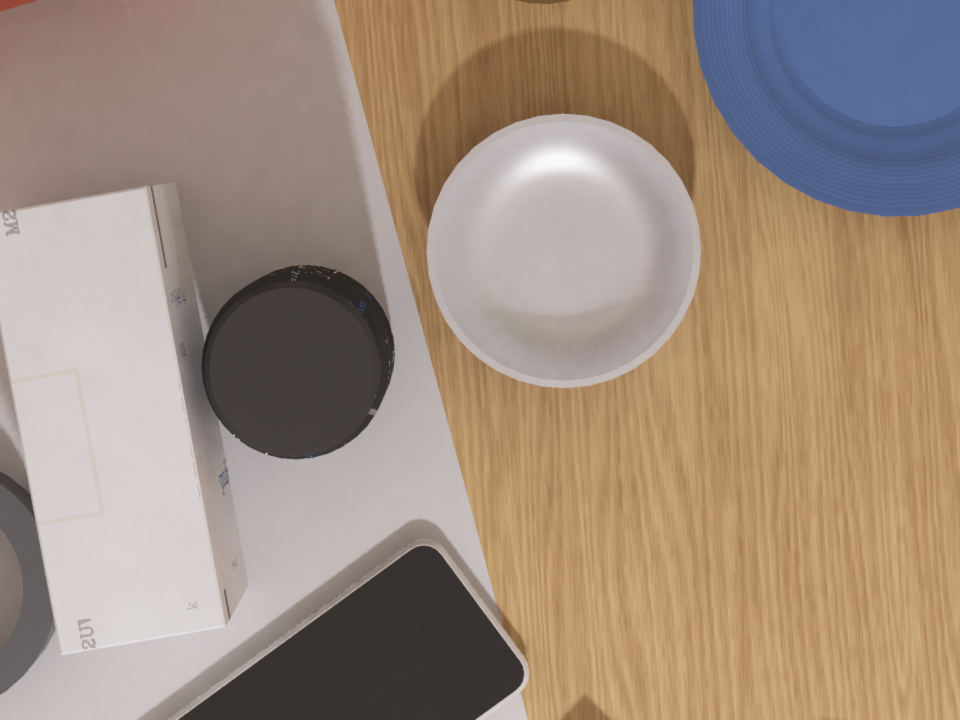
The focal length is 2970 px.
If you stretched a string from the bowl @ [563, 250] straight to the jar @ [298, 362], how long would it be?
about 0.14 meters

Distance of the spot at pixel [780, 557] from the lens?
about 1.21 meters

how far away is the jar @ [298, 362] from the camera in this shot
about 1.11 meters

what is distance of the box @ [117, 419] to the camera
about 1.10 meters

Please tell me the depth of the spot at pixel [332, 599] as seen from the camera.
about 1.21 meters

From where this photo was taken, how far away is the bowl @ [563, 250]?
about 1.20 meters

